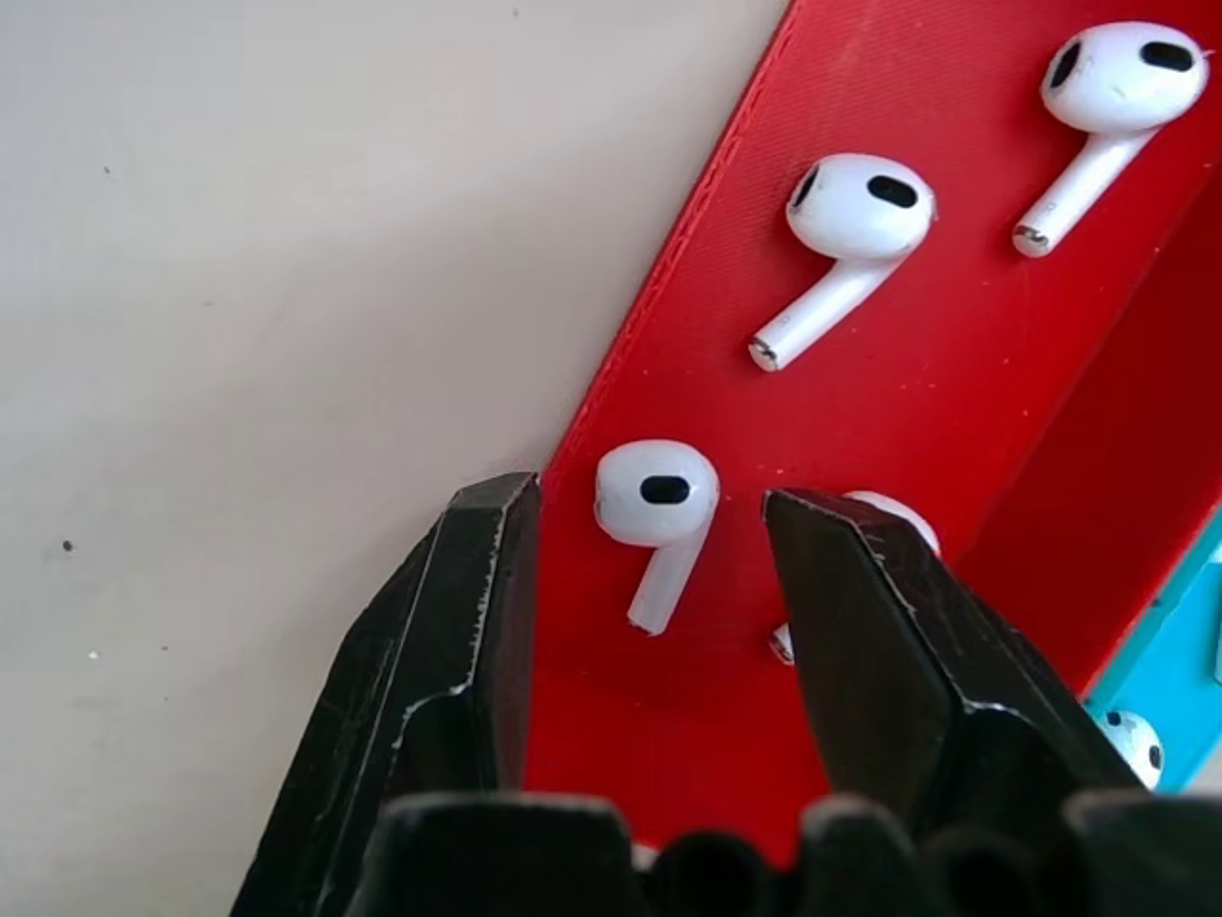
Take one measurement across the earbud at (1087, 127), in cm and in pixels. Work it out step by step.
Actual size ≈ 1.7 cm
Edge pixels: (1043, 85), (1127, 165)
Size in the image = √((1127 − 1043)² + (165 − 85)²) = 116 px
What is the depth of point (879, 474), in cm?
12.0
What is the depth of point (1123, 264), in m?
0.118
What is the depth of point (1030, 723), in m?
0.061
